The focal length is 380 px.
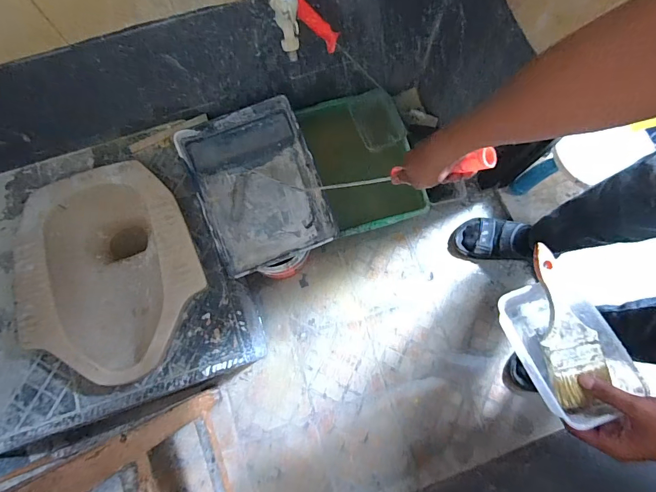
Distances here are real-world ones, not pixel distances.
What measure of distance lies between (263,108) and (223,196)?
0.229 m

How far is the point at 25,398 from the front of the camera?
791mm

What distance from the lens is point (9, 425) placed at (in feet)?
2.558

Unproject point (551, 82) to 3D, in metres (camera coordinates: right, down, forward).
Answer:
(0.201, -0.147, 0.336)

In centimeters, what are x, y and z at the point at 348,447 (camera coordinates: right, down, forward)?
(5.0, 50.1, 95.8)

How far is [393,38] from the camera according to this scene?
0.943m

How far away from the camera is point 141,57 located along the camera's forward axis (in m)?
0.733

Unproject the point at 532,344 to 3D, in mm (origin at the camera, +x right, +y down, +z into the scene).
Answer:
(283, 136, 528)

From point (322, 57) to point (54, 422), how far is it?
99.6 cm

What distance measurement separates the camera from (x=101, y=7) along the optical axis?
2.020 feet

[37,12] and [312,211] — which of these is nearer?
[37,12]

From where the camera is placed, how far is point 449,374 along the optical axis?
1.001m

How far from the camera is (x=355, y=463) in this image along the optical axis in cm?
95.0

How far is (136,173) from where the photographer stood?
86.5cm

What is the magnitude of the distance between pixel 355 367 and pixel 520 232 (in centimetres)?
56.7

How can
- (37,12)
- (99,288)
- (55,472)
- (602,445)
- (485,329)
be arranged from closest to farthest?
(55,472) < (602,445) < (37,12) < (99,288) < (485,329)

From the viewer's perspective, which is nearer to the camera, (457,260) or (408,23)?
(408,23)

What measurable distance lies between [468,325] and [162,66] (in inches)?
37.98

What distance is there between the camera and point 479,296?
1047 millimetres

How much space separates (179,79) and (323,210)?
1.412 feet

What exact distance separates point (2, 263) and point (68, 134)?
1.091ft

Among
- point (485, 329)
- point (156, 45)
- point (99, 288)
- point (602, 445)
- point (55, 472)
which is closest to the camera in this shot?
point (55, 472)
